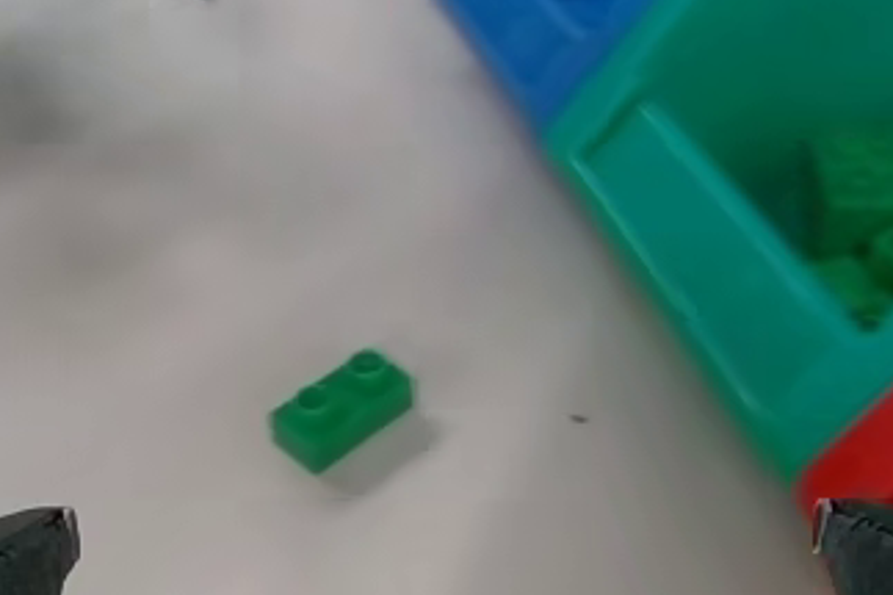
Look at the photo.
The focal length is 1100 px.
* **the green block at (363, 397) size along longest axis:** 32 mm
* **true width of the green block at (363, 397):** 17 mm
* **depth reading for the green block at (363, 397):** 247 mm
